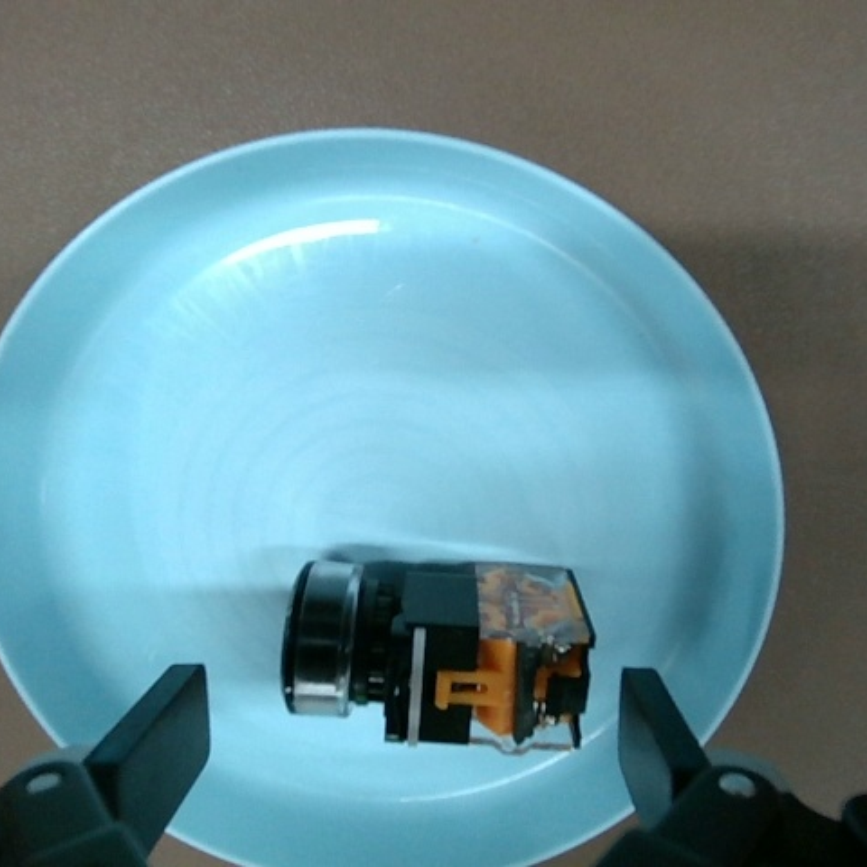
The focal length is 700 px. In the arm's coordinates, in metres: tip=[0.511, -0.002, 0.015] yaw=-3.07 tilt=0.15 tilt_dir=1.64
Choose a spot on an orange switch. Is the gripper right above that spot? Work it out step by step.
Orange switch: at (454, 652)
Where the gripper would land: (413, 705)
Offset right in the image ~ 0.010 m
Offset up in the image ~ 0.022 m
Image right, in the arm's axes = (cos(yaw), sin(yaw)) = (cos(-3.07), sin(-3.07)) = (-0.997, -0.072)
Image up, in the arm's axes = (-sin(yaw), cos(yaw)) = (0.072, -0.997)
Move = offset right * image right + offset up * image up = 0.010 * (-0.997, -0.072) + 0.022 * (0.072, -0.997) = (-0.008, -0.023) m
Goal = tip + move = (0.511, -0.002) + (-0.008, -0.023) = (0.503, -0.025) m
Distance to move = sqrt((-0.008)**2 + (-0.023)**2) = 0.024 m
Lined up (within 0.02 m)? 0.024 >= 0.02, so no
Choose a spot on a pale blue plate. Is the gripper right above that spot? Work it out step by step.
Pale blue plate: at (380, 360)
Where the gripper would land: (413, 705)
Offset right in the image ~ -0.006 m
Offset up in the image ~ 0.080 m
Image right, in the arm's axes = (cos(yaw), sin(yaw)) = (cos(-3.07), sin(-3.07)) = (-0.997, -0.072)
Image up, in the arm's axes = (-sin(yaw), cos(yaw)) = (0.072, -0.997)
Move = offset right * image right + offset up * image up = -0.006 * (-0.997, -0.072) + 0.080 * (0.072, -0.997) = (0.012, -0.079) m
Goal = tip + move = (0.511, -0.002) + (0.012, -0.079) = (0.523, -0.081) m
Distance to move = sqrt(0.012**2 + (-0.079)**2) = 0.080 m
Lined up (within 0.02 m)? 0.080 >= 0.02, so no
